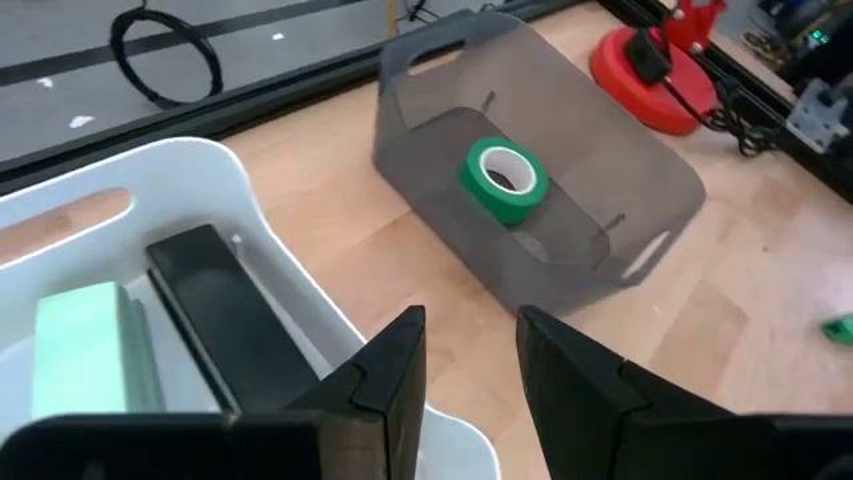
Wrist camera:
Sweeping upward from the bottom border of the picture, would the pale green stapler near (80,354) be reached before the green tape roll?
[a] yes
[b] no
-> [a] yes
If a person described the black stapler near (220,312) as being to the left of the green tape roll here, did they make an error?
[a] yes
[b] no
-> [b] no
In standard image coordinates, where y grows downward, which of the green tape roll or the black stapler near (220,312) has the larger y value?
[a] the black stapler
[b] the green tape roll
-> [a] the black stapler
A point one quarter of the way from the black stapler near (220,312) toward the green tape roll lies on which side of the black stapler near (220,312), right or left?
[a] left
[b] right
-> [b] right
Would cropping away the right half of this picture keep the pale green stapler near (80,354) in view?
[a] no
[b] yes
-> [b] yes
